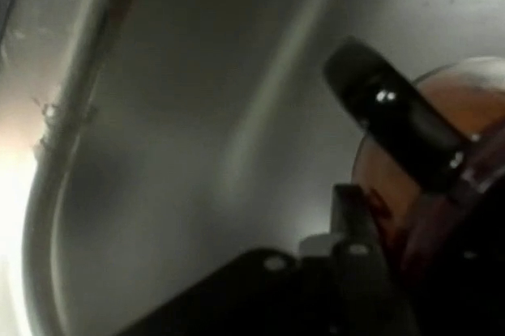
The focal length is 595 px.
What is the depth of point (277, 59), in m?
0.279
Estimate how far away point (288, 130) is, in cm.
28.6
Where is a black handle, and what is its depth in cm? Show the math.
Position in the image: (398, 114)
Edge pixels: (373, 138), (419, 92)
Apparent size = √((419 - 373)² + (138 - 92)²) = 65 px
Physical size ≈ 1.5 cm
Distance = focal length × physical size / apparent size = 595 × 1.5 / 65 = 13.7 cm
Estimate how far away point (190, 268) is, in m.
0.253
